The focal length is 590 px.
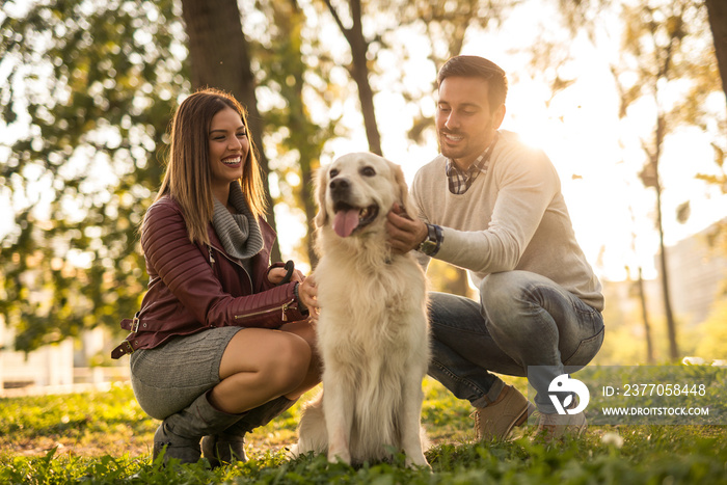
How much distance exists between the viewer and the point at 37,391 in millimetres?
11836

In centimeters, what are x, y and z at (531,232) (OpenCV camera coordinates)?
(91, -6, 318)

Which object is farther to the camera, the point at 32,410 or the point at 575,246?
the point at 32,410

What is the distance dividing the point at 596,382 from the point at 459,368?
2.12 metres

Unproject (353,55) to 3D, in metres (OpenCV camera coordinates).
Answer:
(-0.18, -3.36, 10.57)

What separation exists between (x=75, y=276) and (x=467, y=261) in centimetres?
948

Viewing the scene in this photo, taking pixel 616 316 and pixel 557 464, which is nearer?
pixel 557 464

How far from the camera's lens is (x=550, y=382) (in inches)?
122

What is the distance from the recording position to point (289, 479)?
2246 millimetres

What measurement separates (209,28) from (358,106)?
26.3 ft

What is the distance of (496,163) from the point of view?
3.43 meters

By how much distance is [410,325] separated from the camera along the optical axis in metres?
2.83

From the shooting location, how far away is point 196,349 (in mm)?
3031

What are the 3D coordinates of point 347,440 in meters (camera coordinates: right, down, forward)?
(-0.08, 0.93, 2.77)

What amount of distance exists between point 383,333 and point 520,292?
31.3 inches

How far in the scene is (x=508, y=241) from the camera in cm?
302

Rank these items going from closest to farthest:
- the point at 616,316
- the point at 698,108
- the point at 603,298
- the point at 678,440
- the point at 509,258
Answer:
1. the point at 678,440
2. the point at 509,258
3. the point at 603,298
4. the point at 698,108
5. the point at 616,316

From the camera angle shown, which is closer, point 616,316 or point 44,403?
point 44,403

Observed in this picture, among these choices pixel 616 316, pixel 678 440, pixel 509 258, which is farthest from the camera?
pixel 616 316

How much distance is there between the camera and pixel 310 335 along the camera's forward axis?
136 inches

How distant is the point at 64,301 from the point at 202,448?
26.3 feet

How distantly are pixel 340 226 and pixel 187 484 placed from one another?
132 centimetres

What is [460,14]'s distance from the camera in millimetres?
12383
